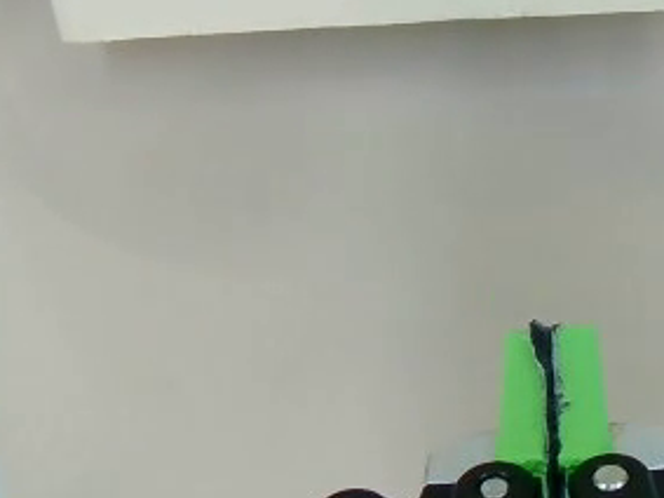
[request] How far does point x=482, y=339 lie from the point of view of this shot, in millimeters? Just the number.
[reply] 460
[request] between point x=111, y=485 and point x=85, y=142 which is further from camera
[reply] point x=111, y=485
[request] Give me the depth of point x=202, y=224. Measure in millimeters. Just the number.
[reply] 474
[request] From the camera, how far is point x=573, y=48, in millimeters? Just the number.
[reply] 402
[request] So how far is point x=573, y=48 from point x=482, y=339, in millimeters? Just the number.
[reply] 165
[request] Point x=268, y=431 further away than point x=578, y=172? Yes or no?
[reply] yes
